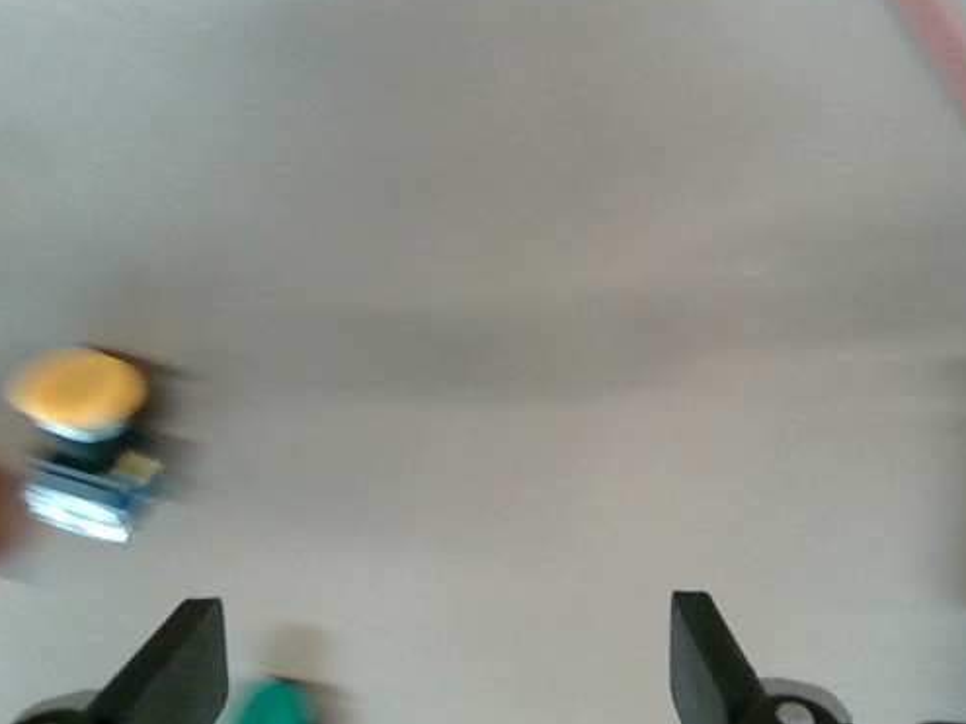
Swinging the camera left or right would put the yellow button near [75, 387] closer to the centre of view. Which is it? -> left
Pulling the yellow button near [75, 387] toward the side edge of the photo it's closest to: right or left? -> left
